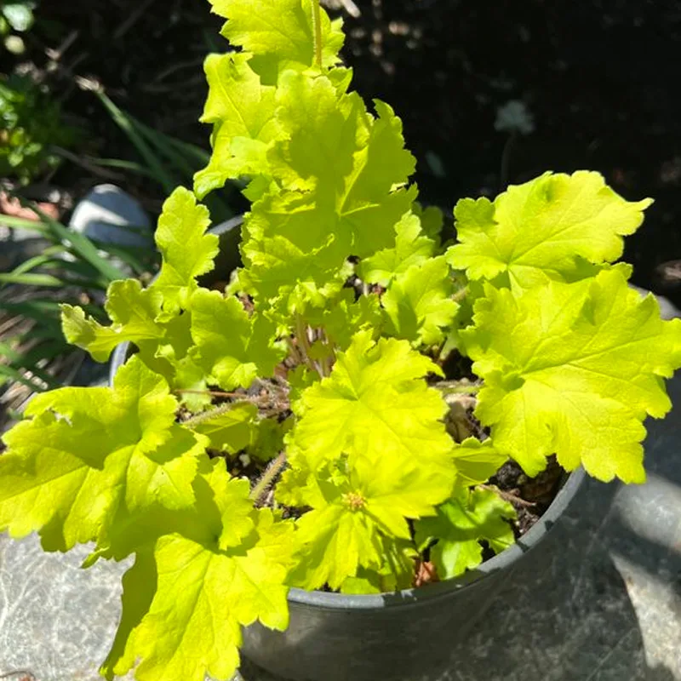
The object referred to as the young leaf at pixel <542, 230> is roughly 8.5cm long.
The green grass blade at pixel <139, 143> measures 0.7cm across.
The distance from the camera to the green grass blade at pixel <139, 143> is 80.5cm.
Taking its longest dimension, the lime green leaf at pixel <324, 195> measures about 8.8cm.
